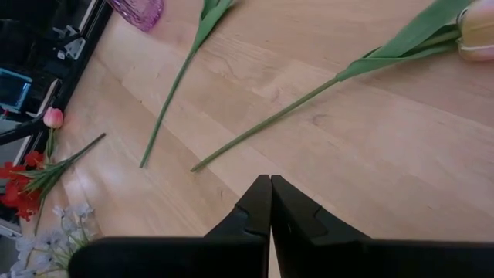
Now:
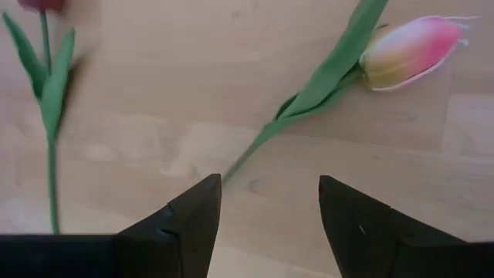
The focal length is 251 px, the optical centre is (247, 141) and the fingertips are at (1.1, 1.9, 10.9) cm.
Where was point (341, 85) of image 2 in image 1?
[433, 41]
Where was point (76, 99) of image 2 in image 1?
[222, 27]
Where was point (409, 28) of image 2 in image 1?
out of view
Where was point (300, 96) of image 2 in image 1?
[390, 41]
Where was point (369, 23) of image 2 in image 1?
out of view
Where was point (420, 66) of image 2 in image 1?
out of view
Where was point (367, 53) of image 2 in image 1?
[469, 9]
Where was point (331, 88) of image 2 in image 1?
[422, 39]
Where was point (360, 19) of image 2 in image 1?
out of view
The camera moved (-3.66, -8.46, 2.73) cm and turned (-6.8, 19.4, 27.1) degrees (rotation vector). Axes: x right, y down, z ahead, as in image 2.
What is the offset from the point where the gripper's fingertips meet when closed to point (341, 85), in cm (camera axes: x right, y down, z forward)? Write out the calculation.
Same point in image 1: (433, 41)
Lens distortion: small
Corrected for the turn = (433, 41) rotated by (6.8, -19.4, -27.1) degrees = (271, -29)
Parallax in y = -29 - 85 = -114 px
Pixels from centre = -29 - 141 = -170 px
Depth = (focal length * move down - pixels from centre * move ahead) / parallax = (251 * (-8.46) - (-170) * 2.73) / (-114) = (-2123.46 - (-464.1)) / (-114) = -1659.36 / (-114) = 14.6 cm
Right of the camera = (x - centre x) * depth / focal length = (341 - 247) * 14.6 / 251 = 5.5 cm
Down from the camera = (y - centre y) * depth / focal length = (85 - 141) * 14.6 / 251 = -3.3 cm
From the fingertips = (right, down, depth) - fingertips = (5.5, -3.3, 14.6) - (1.1, 1.9, 10.9) = (4.4, -5.2, 3.7) cm
Is that point where the fingertips would close? no
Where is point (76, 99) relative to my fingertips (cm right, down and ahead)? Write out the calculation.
Same point in image 1: (222, 27)
Lens distortion: small
Corrected for the turn = (222, 27) rotated by (6.8, -19.4, -27.1) degrees = (57, 22)
Parallax in y = 22 - 99 = -77 px
Pixels from centre = 22 - 141 = -119 px
Depth = (focal length * move down - pixels from centre * move ahead) / parallax = (251 * (-8.46) - (-119) * 2.73) / (-77) = (-2123.46 - (-324.87)) / (-77) = -1798.59 / (-77) = 23.4 cm
Right of the camera ~ -16.2 cm
Down from the camera ~ -4.0 cm
From the fingertips = (right, down, depth) - fingertips = (-16.2, -4.0, 23.4) - (1.1, 1.9, 10.9) = (-17.3, -5.9, 12.5) cm
Is that point where the fingertips would close? no
